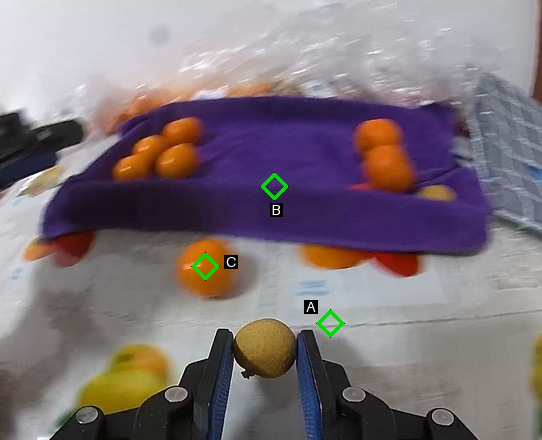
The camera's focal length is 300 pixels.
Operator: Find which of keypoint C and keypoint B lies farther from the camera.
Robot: keypoint B
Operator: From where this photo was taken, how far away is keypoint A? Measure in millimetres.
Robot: 144
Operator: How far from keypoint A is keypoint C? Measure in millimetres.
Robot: 72
